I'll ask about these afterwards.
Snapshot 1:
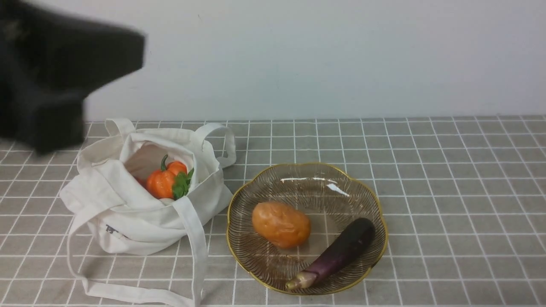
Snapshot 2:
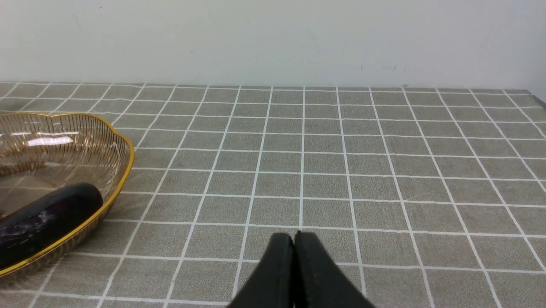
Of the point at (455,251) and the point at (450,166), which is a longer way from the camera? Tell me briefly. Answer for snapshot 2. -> The farther one is the point at (450,166).
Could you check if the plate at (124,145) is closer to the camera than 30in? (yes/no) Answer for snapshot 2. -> Yes
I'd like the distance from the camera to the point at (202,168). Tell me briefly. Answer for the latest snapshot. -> It's 14.6in away.
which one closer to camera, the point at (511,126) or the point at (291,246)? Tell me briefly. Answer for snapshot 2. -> That would be the point at (291,246).
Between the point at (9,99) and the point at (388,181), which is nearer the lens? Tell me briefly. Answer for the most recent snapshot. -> I'd say the point at (388,181).
